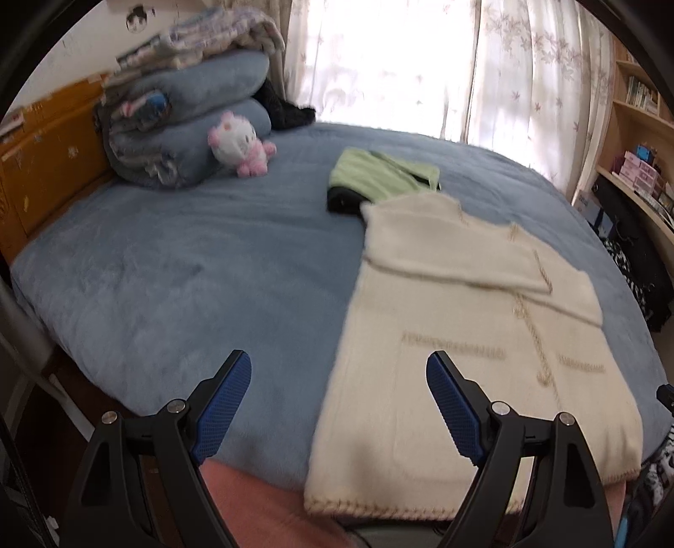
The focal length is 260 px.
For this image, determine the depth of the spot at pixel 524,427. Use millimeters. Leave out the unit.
55
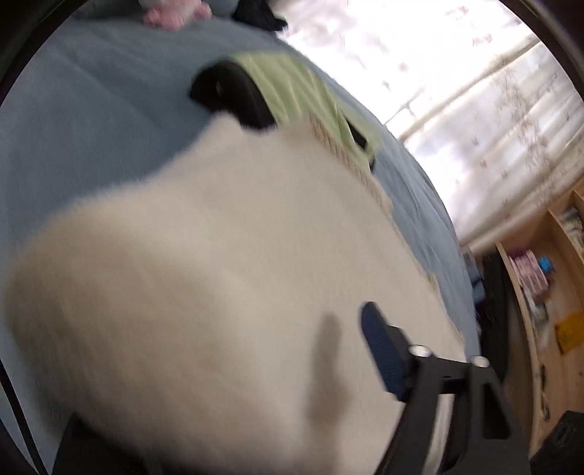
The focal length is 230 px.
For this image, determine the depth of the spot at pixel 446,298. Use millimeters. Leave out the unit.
419
